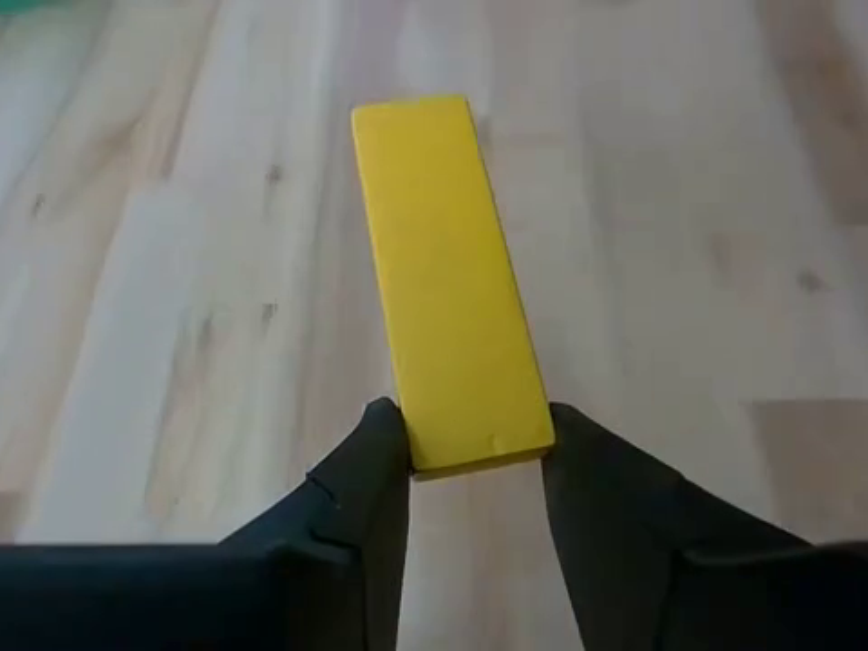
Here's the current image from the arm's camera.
The width across the flat yellow rectangular block at 447,286 works out to 1.0 in.
As far as I can tell, the flat yellow rectangular block at 447,286 is 4.2 in from the camera.
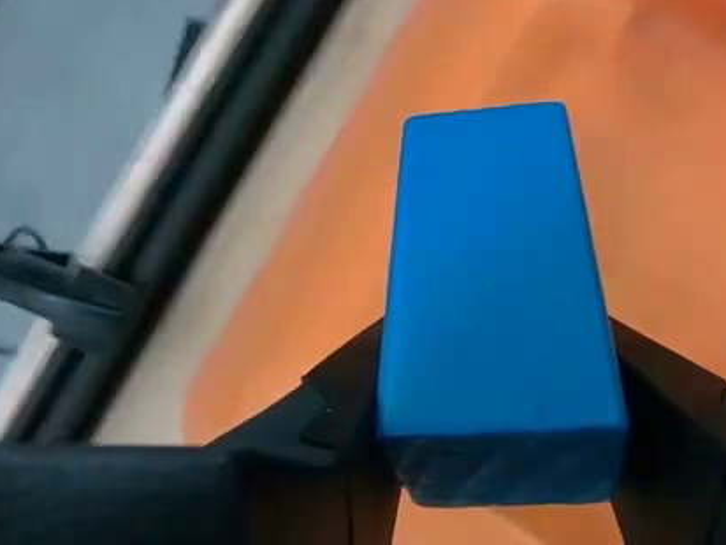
The width across the blue block at 496,289 works out to 1.2 in.
As far as I can tell, the blue block at 496,289 is 3.2 in from the camera.
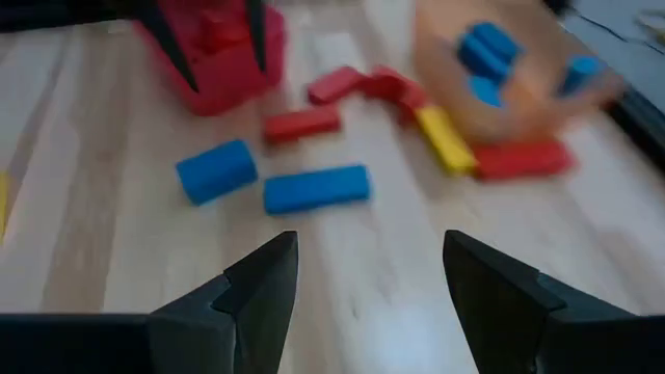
As far as I can tell, the blue blocks at 317,187 are 11.3 in from the camera.
